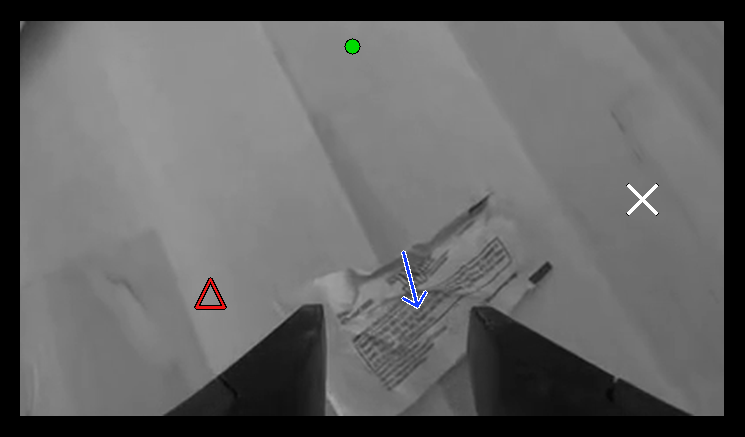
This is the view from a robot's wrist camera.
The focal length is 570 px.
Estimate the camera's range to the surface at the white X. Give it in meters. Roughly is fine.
The depth is 0.14 meters.

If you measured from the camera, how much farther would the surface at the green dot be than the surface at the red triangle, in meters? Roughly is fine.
0.03 meters more distance.

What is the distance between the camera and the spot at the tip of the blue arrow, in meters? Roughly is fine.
The spot at the tip of the blue arrow sits about 0.13 meters away.

